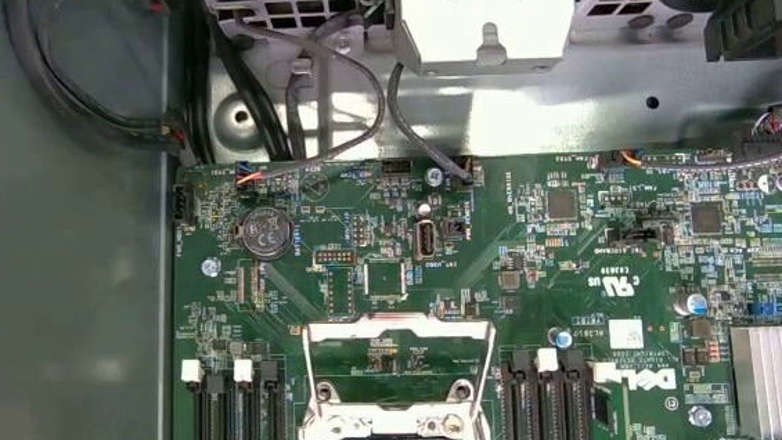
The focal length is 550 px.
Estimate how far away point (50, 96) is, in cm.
14.1
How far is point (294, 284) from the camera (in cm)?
22.8
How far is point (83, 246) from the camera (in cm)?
16.5
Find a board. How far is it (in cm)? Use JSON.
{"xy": [635, 264], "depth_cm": 22.2}
